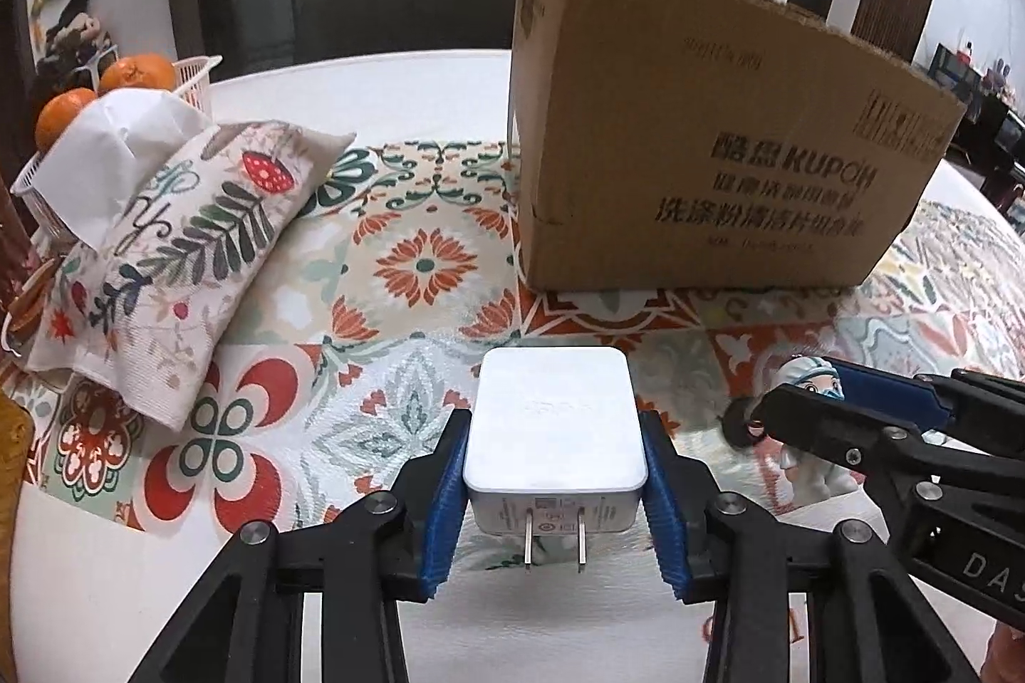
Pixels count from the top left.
In a Cartesian frame with y pointing up over the image, would subtracting the y of the floral tissue pouch from the y of the white charger give a negative or positive number?
negative
After rotating the photo 90 degrees clockwise, is the floral tissue pouch lower or higher than the white charger?
higher
The arm must reach the floral tissue pouch, starting from the white charger; which direction across the image is that, right or left?
left
A list sorted from nearest to farthest from the camera puts the white charger before the floral tissue pouch. Is that order wrong or correct?
correct
Suppose the cardboard box seen at (703, 137) moved straight down the image without any sideways drift. Would it end up in the left half of the frame?
no
Dragging both straight at the camera, does the white charger reach it before the floral tissue pouch?
yes
